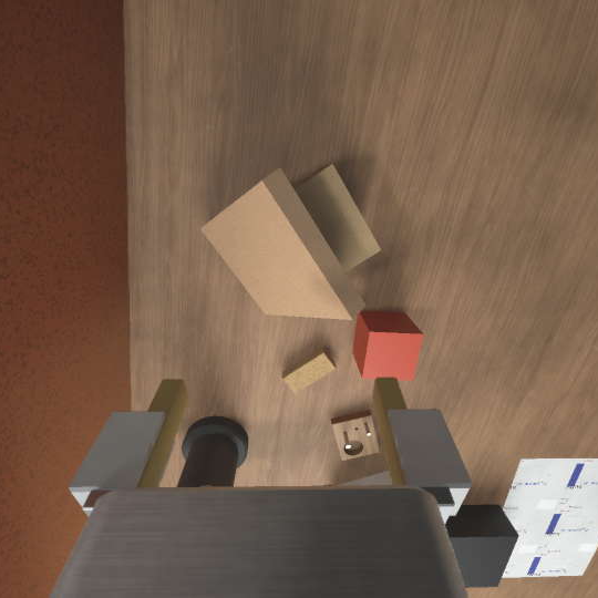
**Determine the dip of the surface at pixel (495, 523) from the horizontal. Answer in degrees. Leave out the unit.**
90

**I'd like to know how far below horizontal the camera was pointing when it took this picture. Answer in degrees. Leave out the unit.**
69

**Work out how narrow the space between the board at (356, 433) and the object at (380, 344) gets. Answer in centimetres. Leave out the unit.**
9.1

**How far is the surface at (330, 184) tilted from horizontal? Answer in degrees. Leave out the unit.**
0

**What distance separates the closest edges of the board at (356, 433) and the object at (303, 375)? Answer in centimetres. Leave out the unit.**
7.5

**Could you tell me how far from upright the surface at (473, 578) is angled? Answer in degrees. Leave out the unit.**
90

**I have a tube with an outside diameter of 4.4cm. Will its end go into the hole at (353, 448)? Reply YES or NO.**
NO

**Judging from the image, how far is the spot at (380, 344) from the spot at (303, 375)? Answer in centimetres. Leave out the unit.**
11.3

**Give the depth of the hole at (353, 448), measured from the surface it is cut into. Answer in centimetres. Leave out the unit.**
1.0

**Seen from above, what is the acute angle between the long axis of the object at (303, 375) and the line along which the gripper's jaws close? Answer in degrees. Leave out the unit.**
35

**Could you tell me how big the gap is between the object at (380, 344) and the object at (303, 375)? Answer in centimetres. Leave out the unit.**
2.6

